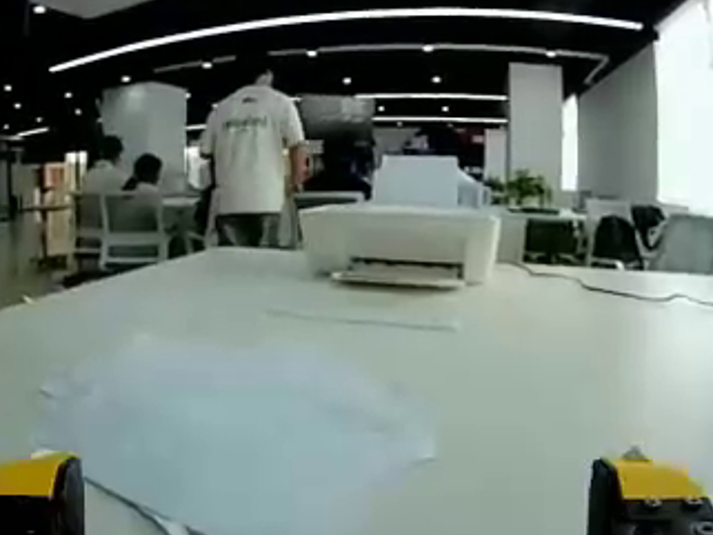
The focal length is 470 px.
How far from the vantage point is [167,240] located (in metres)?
3.03

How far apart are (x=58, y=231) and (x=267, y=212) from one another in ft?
12.10

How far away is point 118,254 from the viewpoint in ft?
9.67

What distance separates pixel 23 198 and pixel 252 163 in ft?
13.39

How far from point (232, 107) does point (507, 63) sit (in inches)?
179.25

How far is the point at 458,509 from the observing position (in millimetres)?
280

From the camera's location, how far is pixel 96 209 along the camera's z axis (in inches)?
116.28

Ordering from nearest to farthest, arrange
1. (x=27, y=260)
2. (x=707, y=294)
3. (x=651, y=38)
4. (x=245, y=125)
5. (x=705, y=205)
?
(x=707, y=294) → (x=245, y=125) → (x=705, y=205) → (x=651, y=38) → (x=27, y=260)

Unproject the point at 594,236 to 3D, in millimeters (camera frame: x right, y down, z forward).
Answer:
(1450, -180, 2589)

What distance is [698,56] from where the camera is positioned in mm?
2845

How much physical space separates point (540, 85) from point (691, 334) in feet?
18.61

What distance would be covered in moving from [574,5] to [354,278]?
4.49m

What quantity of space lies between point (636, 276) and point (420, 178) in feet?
2.09

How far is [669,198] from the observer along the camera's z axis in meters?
3.65

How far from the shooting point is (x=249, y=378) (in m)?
0.48

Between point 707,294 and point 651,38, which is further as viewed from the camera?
point 651,38

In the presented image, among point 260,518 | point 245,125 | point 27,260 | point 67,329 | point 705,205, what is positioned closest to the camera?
point 260,518

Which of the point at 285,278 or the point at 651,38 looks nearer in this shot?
the point at 285,278

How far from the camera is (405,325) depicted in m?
0.69

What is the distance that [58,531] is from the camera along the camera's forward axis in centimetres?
6.6

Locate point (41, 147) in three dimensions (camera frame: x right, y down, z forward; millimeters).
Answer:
(-3769, -1423, 4551)

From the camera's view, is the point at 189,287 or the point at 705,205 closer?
the point at 189,287

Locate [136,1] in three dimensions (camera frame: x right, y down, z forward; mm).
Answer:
(-1732, -2122, 2982)
